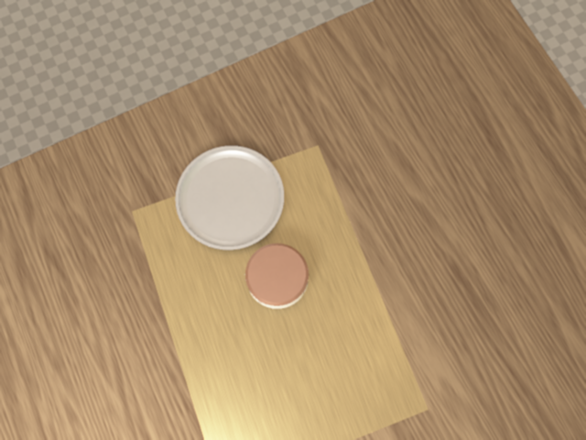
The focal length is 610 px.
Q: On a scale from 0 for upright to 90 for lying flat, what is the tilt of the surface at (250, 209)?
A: 90 degrees.
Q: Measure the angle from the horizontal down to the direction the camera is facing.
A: 75 degrees.
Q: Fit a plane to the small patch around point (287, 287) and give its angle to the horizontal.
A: 0 degrees.
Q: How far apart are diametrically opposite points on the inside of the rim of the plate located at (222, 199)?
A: 14.6 cm.
